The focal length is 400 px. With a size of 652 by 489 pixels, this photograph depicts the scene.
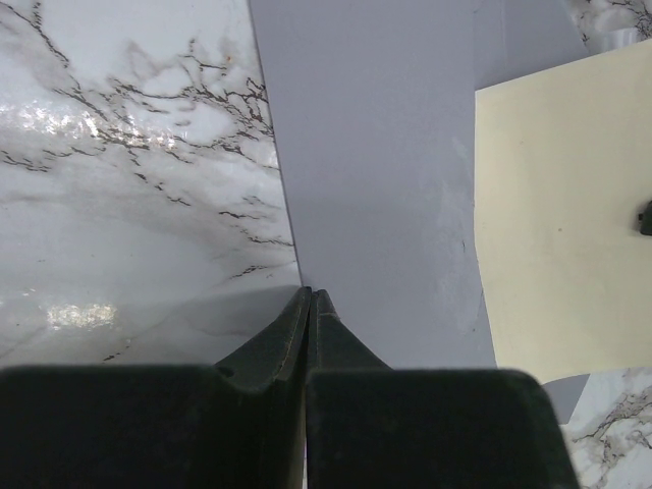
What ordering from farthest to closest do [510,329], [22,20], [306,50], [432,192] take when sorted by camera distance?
1. [510,329]
2. [432,192]
3. [306,50]
4. [22,20]

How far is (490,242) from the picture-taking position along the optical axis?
0.18 m

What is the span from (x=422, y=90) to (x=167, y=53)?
0.10m

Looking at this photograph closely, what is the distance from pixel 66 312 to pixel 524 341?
20.0cm

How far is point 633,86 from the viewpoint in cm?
15.2

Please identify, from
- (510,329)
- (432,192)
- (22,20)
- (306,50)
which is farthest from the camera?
(510,329)

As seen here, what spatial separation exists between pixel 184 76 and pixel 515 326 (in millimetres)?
184

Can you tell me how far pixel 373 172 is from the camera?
0.16 metres

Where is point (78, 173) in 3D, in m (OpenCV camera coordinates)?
(-0.076, -0.023, 0.120)

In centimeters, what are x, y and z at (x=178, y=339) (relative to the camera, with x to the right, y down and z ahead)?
(-5.2, 3.1, 13.8)

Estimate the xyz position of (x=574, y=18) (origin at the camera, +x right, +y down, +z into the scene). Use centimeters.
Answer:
(11.7, -11.0, 18.8)

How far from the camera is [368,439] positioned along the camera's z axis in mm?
30

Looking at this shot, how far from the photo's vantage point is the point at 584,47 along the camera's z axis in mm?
192

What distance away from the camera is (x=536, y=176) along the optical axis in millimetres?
174

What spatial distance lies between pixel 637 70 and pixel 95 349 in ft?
0.72

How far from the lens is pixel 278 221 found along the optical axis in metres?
0.14

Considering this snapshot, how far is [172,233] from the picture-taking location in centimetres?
13.2

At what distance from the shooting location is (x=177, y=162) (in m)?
0.13

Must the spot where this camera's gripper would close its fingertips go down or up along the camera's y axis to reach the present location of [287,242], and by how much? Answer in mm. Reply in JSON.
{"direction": "up", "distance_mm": 21}

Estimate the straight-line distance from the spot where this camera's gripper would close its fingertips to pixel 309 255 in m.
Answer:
0.02

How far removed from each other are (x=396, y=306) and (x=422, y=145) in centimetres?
6.8

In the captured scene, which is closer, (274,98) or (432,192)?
(274,98)

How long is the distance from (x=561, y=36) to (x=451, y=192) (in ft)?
0.31

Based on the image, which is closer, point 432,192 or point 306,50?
point 306,50

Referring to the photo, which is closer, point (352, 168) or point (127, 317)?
point (127, 317)

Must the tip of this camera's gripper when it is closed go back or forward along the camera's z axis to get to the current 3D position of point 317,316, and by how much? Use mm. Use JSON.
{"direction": "back", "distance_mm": 37}

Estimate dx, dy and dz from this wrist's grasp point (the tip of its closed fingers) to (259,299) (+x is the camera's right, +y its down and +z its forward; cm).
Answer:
(-1.9, -0.1, -0.3)
